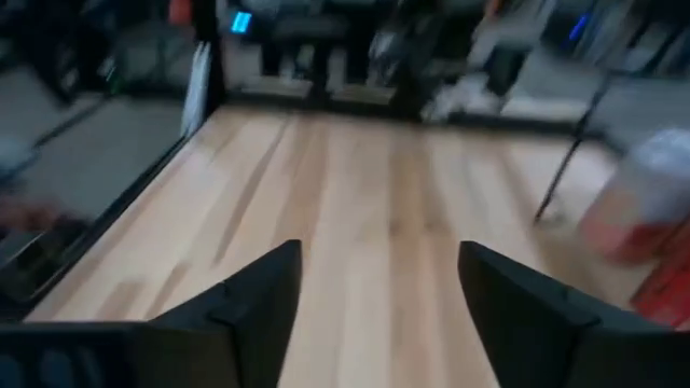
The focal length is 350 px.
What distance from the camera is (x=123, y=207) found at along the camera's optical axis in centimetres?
43.3

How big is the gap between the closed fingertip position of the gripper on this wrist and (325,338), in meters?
0.23

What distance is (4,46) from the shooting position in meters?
0.58

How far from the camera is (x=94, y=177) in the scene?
18.82 inches

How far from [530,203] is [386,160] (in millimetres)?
219

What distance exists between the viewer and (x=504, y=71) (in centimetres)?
45.3

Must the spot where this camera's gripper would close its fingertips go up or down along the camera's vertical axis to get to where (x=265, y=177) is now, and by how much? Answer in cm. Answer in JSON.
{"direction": "up", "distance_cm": 4.6}

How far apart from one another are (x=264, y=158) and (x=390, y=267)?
27.2 centimetres

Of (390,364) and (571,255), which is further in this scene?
(571,255)

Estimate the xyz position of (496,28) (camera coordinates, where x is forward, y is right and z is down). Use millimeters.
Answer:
(437, 186, -211)

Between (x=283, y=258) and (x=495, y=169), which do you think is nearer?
(x=283, y=258)

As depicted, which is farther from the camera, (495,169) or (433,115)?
(433,115)

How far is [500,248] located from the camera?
417mm

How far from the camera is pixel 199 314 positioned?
0.203ft

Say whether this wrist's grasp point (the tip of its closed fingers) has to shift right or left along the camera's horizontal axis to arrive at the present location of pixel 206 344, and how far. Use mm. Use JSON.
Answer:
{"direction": "left", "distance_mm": 34}

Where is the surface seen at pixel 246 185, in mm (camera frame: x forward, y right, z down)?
(486, -142, -14)

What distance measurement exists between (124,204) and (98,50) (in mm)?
452

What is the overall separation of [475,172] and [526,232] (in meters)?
0.14

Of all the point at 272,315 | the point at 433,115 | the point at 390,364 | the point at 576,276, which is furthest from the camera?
the point at 433,115

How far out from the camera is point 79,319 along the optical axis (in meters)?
0.31

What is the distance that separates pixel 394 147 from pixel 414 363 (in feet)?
1.22

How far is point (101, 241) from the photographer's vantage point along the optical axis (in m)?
0.39

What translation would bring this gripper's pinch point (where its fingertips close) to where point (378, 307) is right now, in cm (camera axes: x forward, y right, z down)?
(23.3, 1.9, 9.0)

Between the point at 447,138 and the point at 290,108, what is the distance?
1.002 feet

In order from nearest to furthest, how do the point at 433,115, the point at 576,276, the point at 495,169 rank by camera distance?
the point at 576,276 < the point at 495,169 < the point at 433,115

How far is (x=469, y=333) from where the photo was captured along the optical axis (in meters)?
0.33

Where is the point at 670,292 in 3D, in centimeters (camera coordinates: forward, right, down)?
(26.0, 24.1, 7.2)
